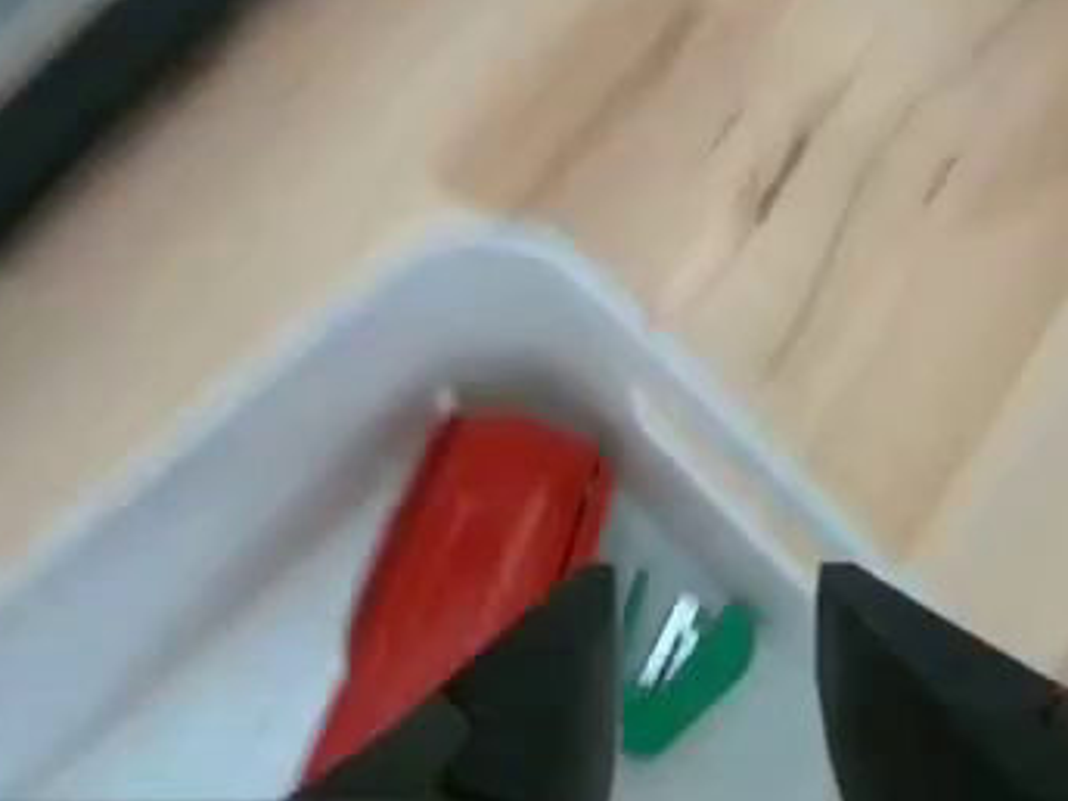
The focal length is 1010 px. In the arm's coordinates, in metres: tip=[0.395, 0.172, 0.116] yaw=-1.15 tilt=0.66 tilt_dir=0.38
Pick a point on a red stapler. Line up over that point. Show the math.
Red stapler: at (461, 600)
Where the gripper would land: (663, 682)
Gap right in the image ≈ -0.039 m
Gap up in the image ≈ 0.012 m
Image right, in the arm's axes = (cos(yaw), sin(yaw)) = (cos(-1.15), sin(-1.15)) = (0.408, -0.913)
Image up, in the arm's axes = (-sin(yaw), cos(yaw)) = (0.913, 0.408)
Move = gap right × image right + gap up × image up = -0.039 × (0.408, -0.913) + 0.012 × (0.913, 0.408) = (-0.005, 0.041) m
Target = tip + move = (0.395, 0.172) + (-0.005, 0.041) = (0.390, 0.213) m
Length of the move = √((-0.005)² + 0.041²) = 0.041 m
Lined up already (within 0.02 m)? 0.041 ≥ 0.02, so no
